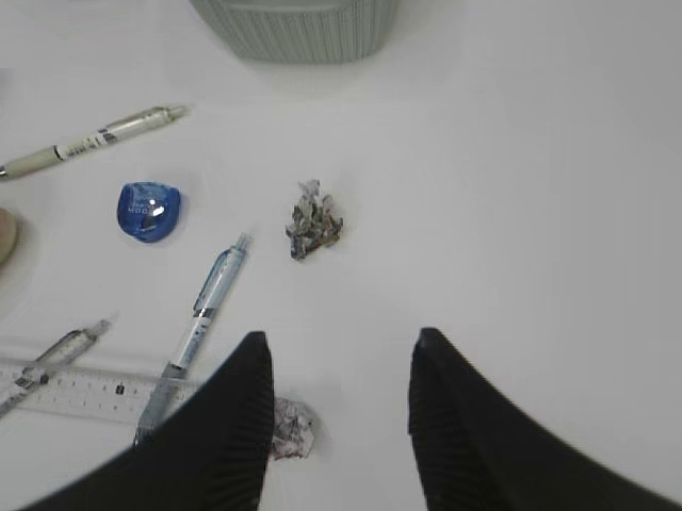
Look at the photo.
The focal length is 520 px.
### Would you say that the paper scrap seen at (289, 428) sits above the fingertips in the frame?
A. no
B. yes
A

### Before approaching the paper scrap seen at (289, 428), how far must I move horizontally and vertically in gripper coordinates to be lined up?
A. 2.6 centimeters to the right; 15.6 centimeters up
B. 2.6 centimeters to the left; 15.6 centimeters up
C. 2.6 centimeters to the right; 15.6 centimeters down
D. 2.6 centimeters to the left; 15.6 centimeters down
D

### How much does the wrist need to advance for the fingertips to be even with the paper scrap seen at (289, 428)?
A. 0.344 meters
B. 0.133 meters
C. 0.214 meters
B

